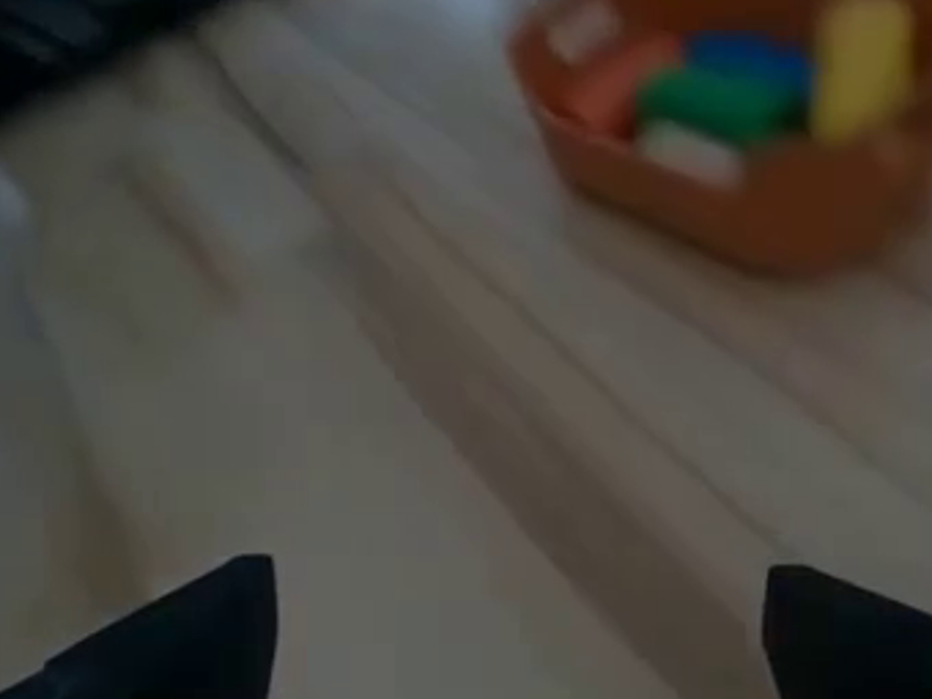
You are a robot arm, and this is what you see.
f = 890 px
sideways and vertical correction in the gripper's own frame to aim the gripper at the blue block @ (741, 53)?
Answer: right by 99 mm, then up by 76 mm
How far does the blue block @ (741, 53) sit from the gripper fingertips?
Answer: 298 mm
